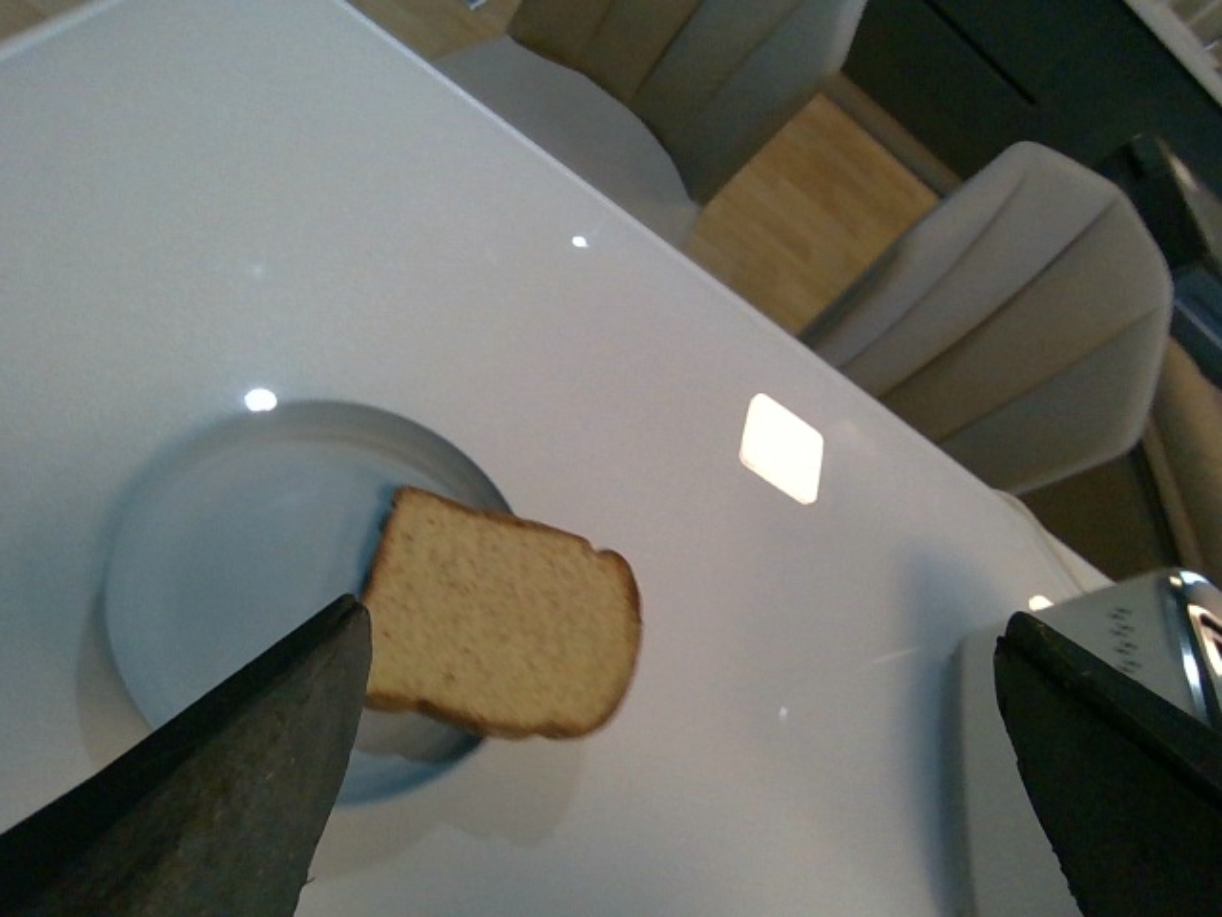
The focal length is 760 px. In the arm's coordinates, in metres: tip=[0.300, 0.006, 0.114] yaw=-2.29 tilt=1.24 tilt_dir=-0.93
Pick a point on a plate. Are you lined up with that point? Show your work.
Plate: at (230, 554)
Where the gripper would land, going straight down: (217, 900)
Error right in the image ≈ -0.039 m
Error up in the image ≈ 0.137 m
Image right, in the arm's axes = (cos(yaw), sin(yaw)) = (cos(-2.29), sin(-2.29)) = (-0.659, -0.752)
Image up, in the arm's axes = (-sin(yaw), cos(yaw)) = (0.752, -0.659)
Move = error right * image right + error up * image up = -0.039 * (-0.659, -0.752) + 0.137 * (0.752, -0.659) = (0.129, -0.061) m
Goal = tip + move = (0.300, 0.006) + (0.129, -0.061) = (0.429, -0.055) m
Distance to move = sqrt(0.129^2 + (-0.061)^2) = 0.143 m
Lined up (within 0.02 m)? 0.143 >= 0.02, so no
